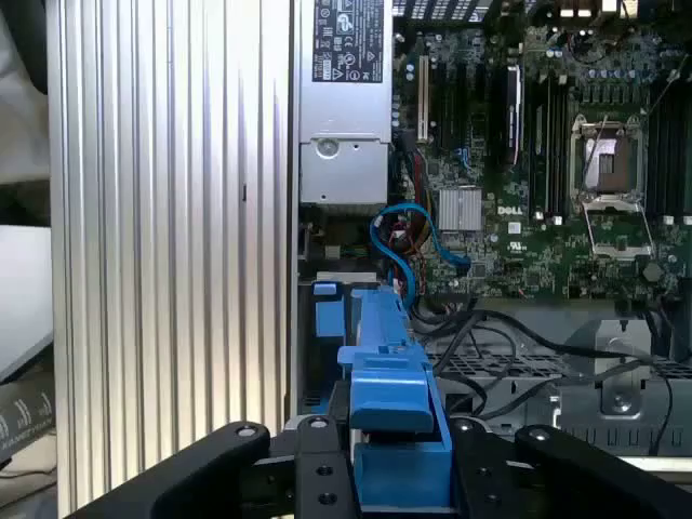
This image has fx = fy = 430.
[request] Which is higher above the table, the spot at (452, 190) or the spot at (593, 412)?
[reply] The spot at (593, 412) is higher.
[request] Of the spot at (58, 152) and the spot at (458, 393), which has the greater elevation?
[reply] The spot at (458, 393) is higher.
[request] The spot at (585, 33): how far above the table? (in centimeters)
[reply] Its height is 3.2 cm.
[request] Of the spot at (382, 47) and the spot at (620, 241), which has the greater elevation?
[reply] The spot at (382, 47) is higher.
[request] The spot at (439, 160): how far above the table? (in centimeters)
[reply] It's 2.2 cm up.
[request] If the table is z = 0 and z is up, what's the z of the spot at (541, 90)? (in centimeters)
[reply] Its height is 3.2 cm.
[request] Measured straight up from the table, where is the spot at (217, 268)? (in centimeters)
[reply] Its height is 0.0 cm.
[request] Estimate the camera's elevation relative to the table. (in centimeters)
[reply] The camera is at 47.0 cm.
